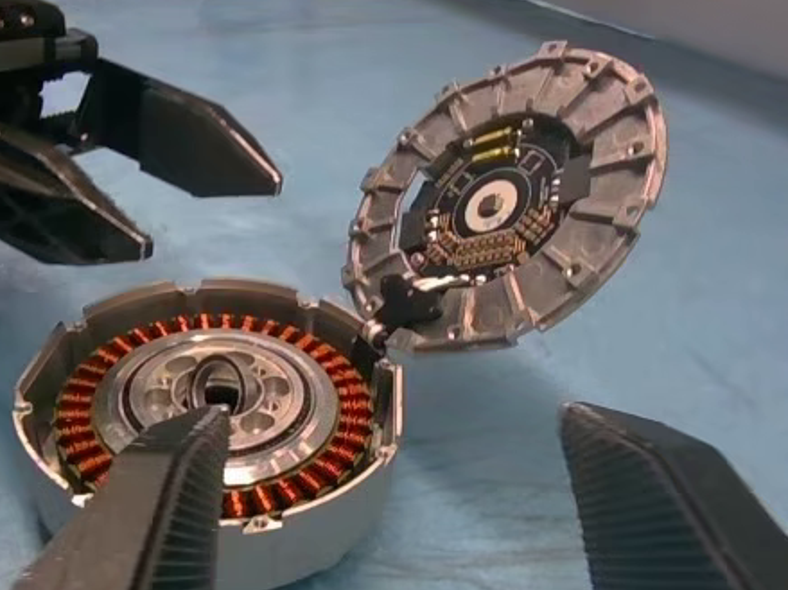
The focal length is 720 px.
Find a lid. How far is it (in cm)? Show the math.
Location: (501, 210)
Opposite edges: (381, 329), (638, 71)
Size in the image = √((638 − 381)² + (329 − 71)²) = 364 px
Actual size ≈ 9.0 cm
Distance = focal length × actual size / size in the image = 720 × 9.0 / 364 = 17.8 cm
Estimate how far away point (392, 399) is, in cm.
18.5
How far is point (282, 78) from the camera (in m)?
0.53
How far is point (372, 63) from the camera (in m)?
0.57
